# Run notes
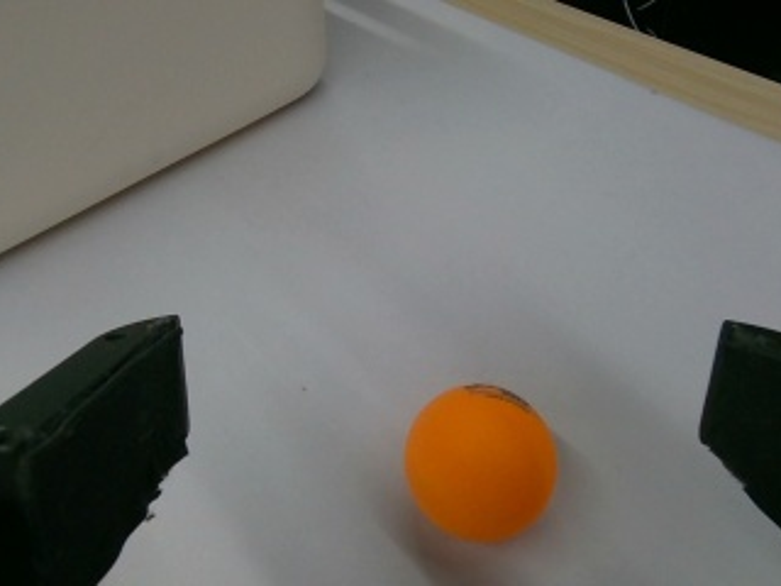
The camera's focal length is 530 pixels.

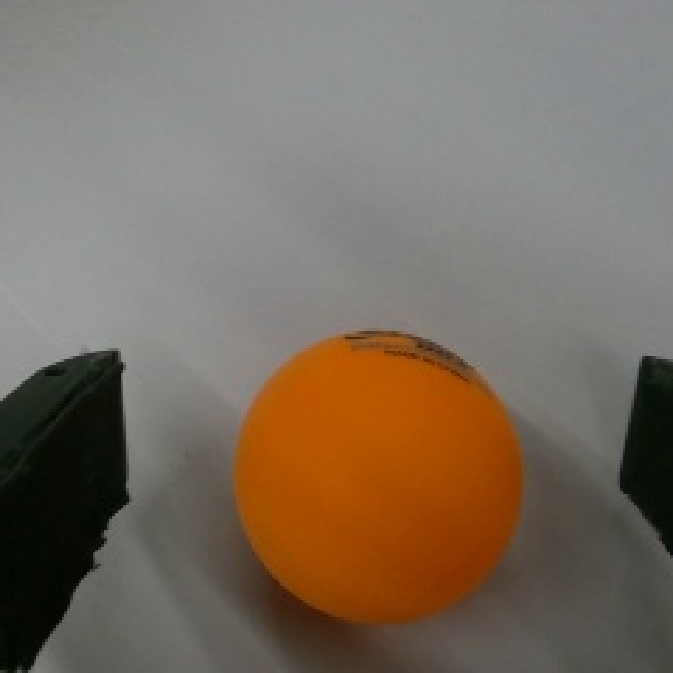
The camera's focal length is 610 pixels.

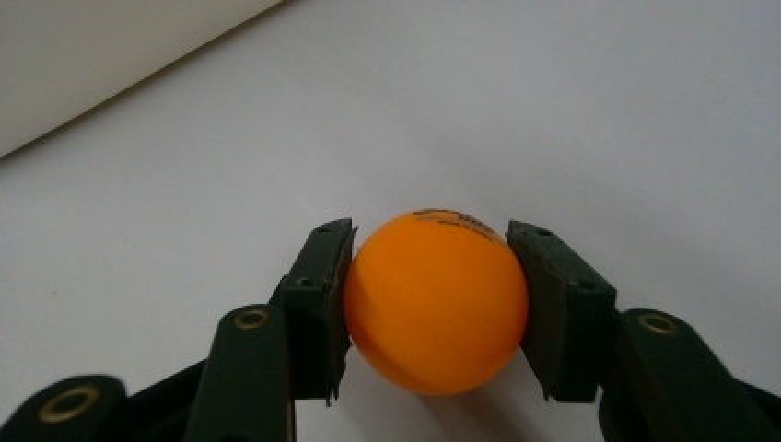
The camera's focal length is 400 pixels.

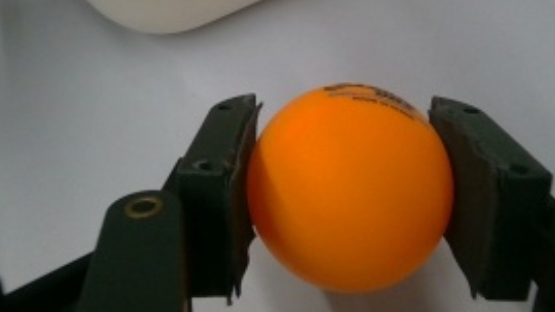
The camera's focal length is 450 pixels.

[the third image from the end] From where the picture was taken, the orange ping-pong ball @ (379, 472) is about 74 mm away.
